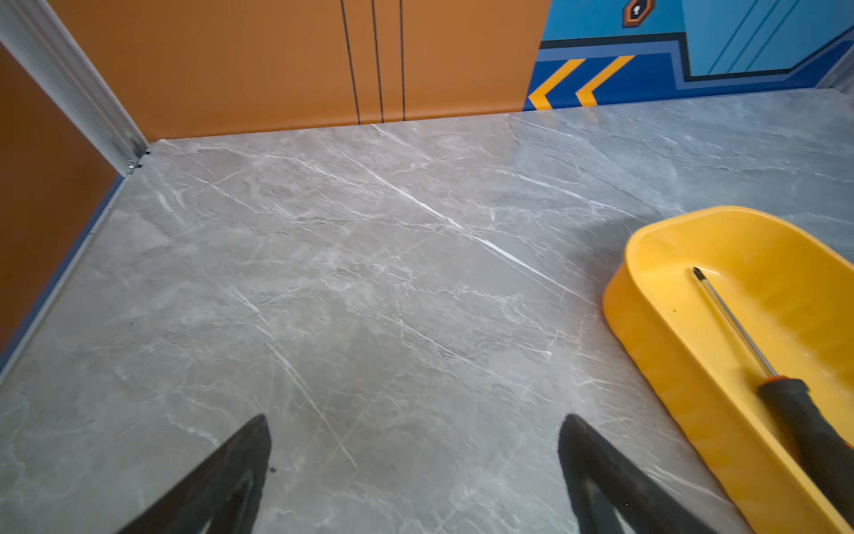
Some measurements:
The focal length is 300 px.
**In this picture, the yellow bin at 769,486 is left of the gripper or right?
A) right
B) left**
A) right

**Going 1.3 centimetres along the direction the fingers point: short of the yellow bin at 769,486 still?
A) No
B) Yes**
B) Yes

